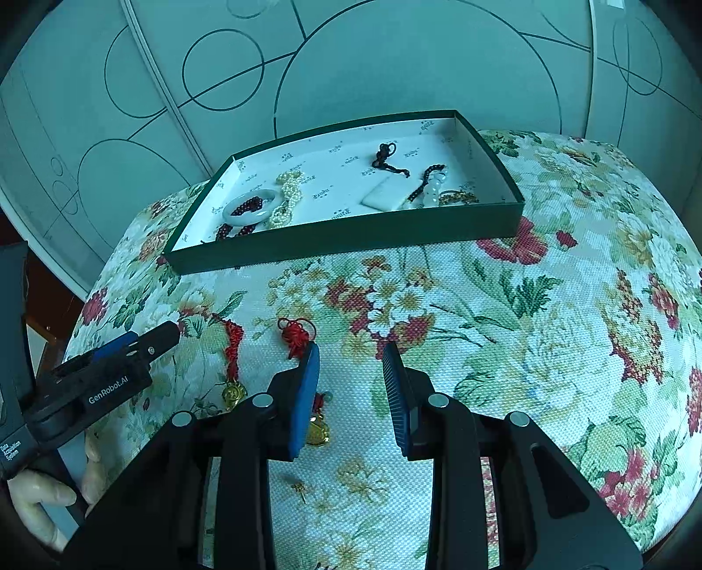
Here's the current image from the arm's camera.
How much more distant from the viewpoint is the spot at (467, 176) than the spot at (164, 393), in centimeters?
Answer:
7.0
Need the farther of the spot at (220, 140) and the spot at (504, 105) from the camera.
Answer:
spot at (220, 140)
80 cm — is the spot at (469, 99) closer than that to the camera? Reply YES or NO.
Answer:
YES
